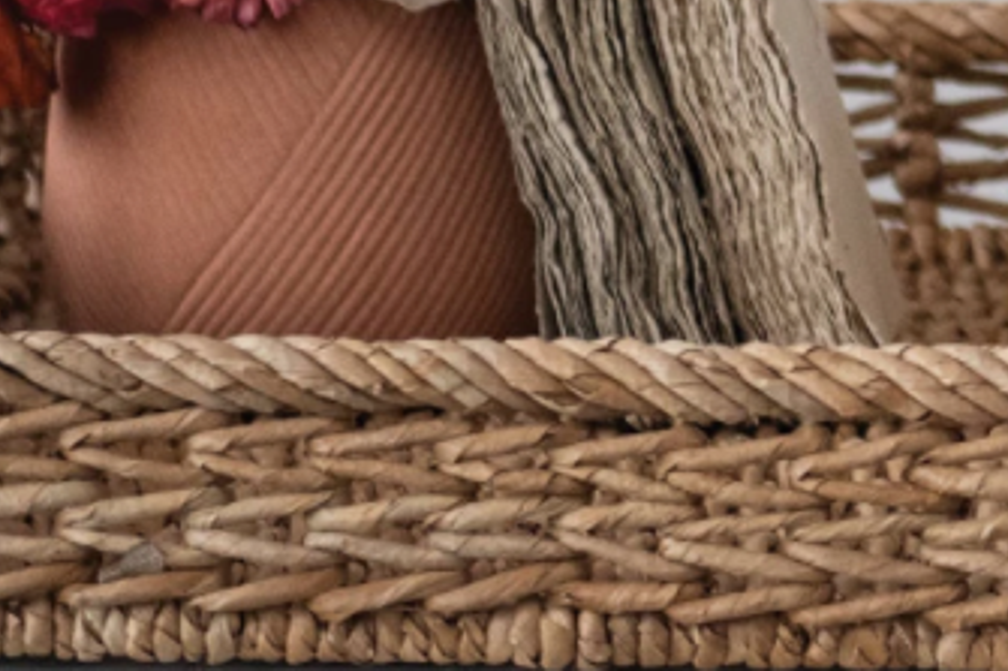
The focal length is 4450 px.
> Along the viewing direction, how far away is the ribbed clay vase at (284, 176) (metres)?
0.997
